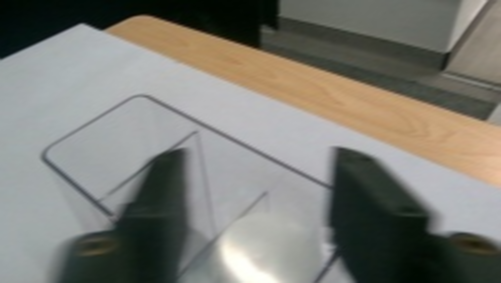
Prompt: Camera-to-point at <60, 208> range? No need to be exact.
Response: about 11 inches

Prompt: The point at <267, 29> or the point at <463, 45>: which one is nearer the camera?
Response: the point at <463, 45>

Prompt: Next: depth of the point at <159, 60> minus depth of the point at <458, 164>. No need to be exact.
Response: about 5 inches

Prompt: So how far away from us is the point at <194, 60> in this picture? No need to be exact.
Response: about 20 inches

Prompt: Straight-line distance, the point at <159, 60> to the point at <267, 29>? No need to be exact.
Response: about 67 inches

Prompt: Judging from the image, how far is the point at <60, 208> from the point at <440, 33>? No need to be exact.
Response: about 65 inches

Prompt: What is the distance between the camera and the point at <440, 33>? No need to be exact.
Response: about 63 inches

